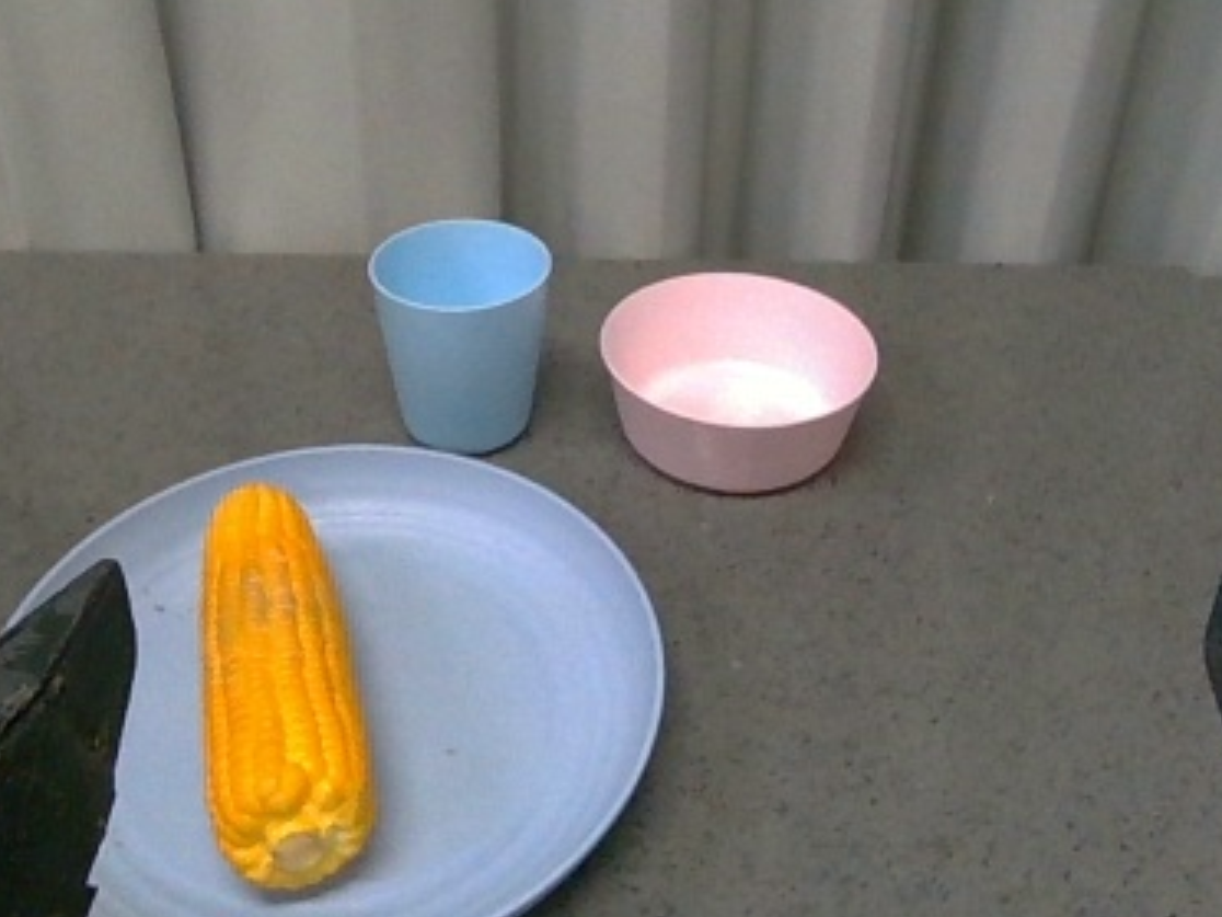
Compare the depth of the corn and the plate; which is closer to the camera?
The corn.

Can I get the width of the corn?
Around 4.6 cm.

